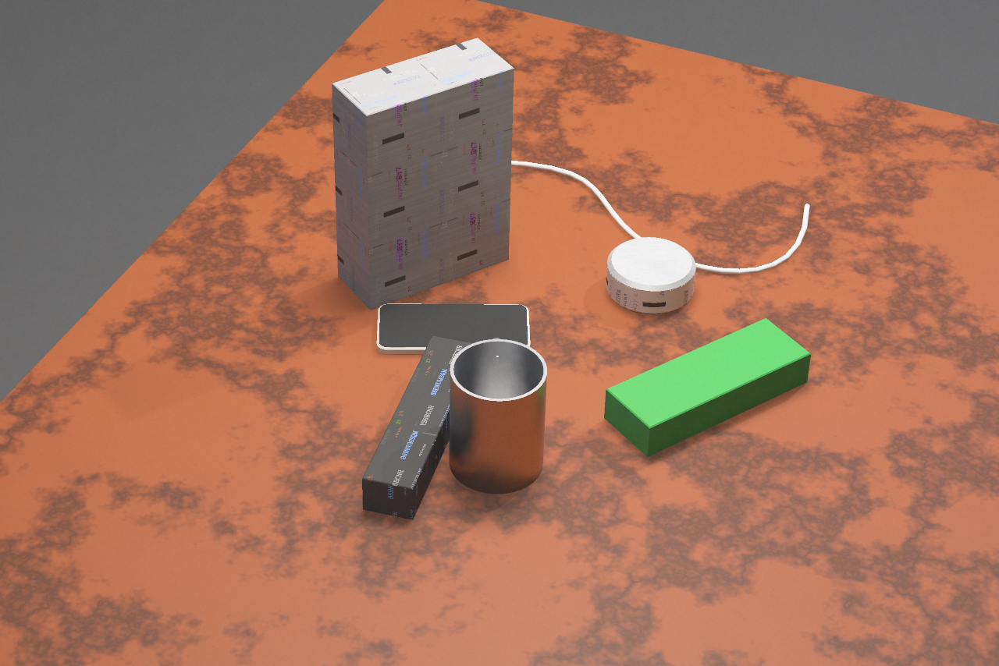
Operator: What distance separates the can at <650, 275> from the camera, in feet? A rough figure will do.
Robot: About 7 feet
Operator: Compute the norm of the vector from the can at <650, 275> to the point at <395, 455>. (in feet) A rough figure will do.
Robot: About 1 foot
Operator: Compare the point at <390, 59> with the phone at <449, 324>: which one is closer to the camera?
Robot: The phone at <449, 324>
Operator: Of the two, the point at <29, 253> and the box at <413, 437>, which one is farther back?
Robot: The point at <29, 253>
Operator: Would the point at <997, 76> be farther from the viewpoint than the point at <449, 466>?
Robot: Yes
